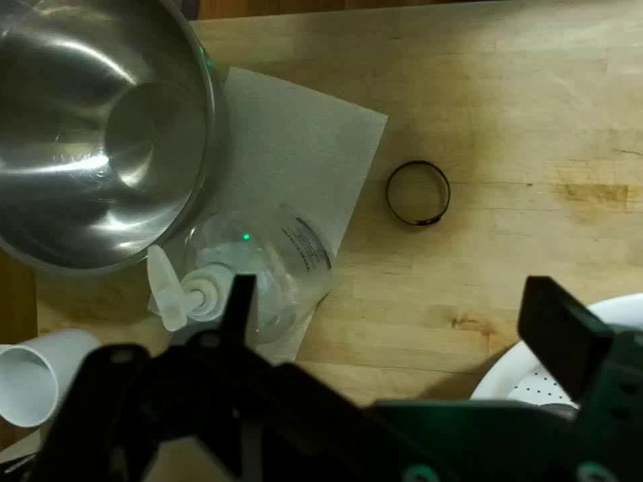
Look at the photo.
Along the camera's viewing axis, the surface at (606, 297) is 0.452 m out.
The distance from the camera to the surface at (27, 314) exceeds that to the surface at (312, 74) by 1.285 m.
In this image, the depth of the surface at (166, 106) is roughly 0.514 m.
